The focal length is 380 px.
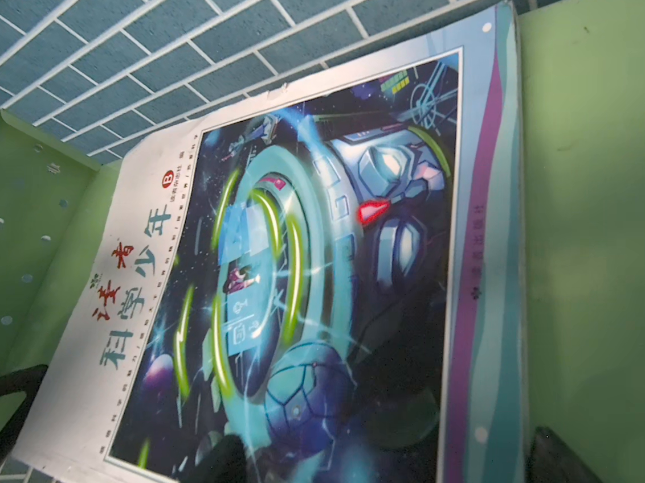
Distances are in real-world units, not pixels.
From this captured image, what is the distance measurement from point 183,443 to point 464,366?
0.118m

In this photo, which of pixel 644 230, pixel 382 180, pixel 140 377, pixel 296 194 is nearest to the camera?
pixel 644 230

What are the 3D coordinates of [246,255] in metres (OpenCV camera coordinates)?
(-0.033, 0.006, 0.185)

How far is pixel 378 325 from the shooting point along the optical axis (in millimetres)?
129

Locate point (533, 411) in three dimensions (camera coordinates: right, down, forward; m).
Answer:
(0.057, 0.043, 0.098)

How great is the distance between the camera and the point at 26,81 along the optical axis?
23.22 inches

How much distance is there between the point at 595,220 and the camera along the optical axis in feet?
0.345

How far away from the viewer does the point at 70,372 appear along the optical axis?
0.238 m

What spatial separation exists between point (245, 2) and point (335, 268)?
13.35 inches

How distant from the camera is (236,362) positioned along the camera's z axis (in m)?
0.164

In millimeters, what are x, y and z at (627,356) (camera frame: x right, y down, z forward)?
(78, 28, 89)

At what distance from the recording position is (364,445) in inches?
4.57

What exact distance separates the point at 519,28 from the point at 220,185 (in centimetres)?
15.9

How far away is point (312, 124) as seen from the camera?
0.188 meters

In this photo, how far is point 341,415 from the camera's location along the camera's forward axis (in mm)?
125

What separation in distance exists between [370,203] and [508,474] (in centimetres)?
9.4

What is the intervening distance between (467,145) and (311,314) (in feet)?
0.270

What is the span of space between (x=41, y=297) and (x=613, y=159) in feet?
1.239

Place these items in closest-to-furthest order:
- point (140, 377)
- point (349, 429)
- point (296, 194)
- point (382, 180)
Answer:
point (349, 429)
point (382, 180)
point (296, 194)
point (140, 377)

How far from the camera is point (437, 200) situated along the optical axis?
13.2 cm

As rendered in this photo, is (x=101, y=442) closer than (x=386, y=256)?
No

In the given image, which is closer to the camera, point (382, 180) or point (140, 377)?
point (382, 180)
